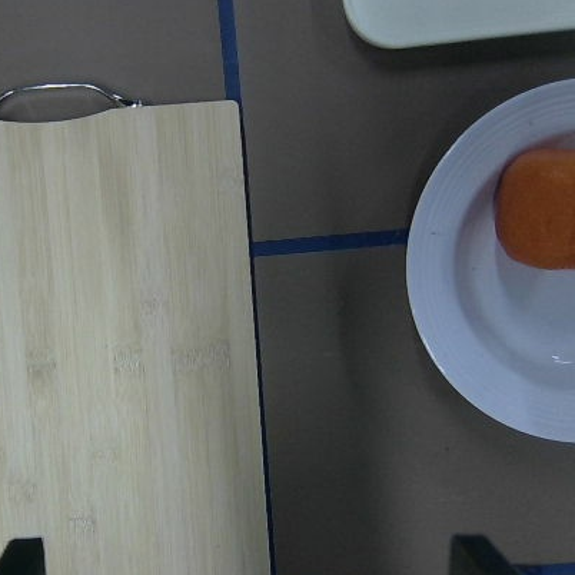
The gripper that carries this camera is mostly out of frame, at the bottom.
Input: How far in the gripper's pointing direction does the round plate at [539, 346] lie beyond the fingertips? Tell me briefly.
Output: It's 271 mm.
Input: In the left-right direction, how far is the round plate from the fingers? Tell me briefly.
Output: 215 mm to the right, approximately.
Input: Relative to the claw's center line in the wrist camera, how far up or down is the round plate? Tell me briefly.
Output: About 9 mm up.
